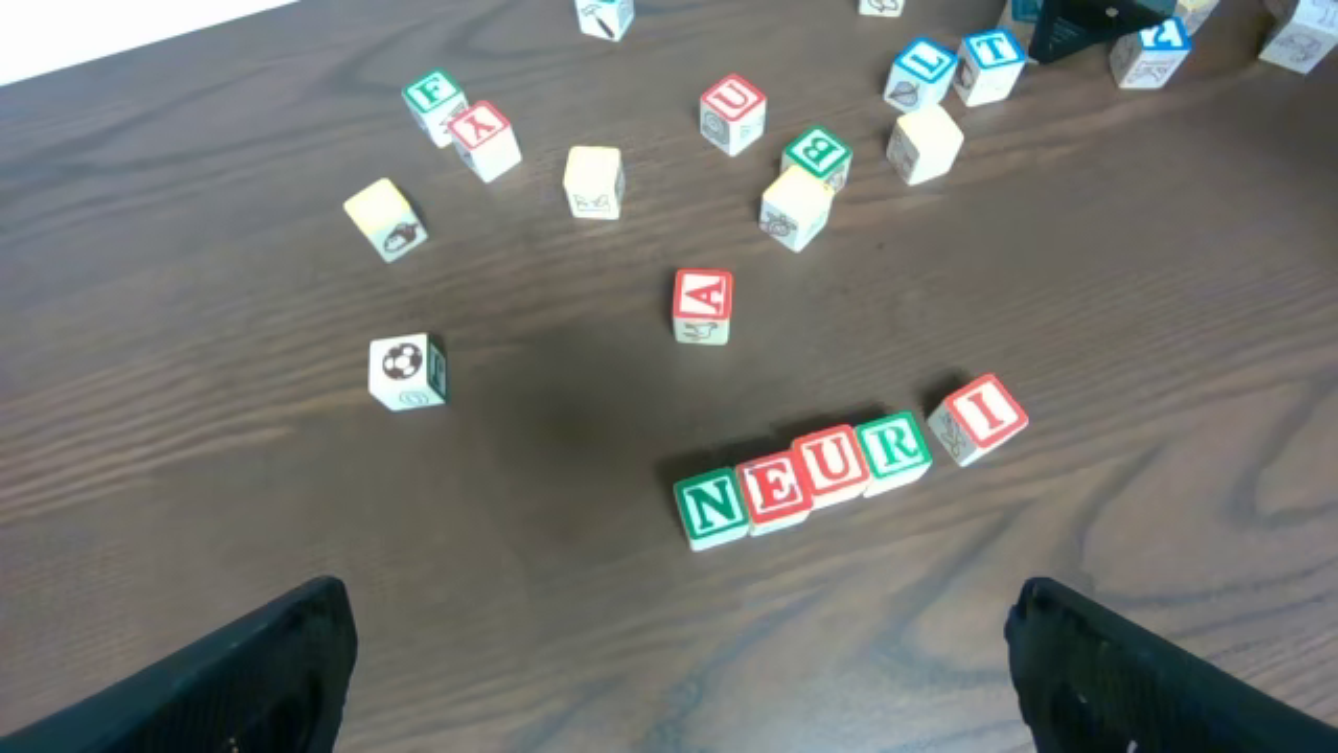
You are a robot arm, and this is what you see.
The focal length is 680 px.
Query: If the block at (977, 419) were knocked straight sideways toward the closer of the photo's left and right edges, which edge would it head for, left or right?
Result: Right
Query: Suppose two grippers wait at opposite side edges of the image. Which one, left or right, has the shorter reach to the block at (977, 419)?
Result: Right
Query: Reading the image line by line, starting at the top like a page of text, which of the block at (977, 419) or the white cube at (927, 139) comes earlier?
Result: The white cube
Query: Printing this photo line by line beginning at the top, would the block at (977, 419) start printing later than the white cube at (927, 139)?
Result: Yes
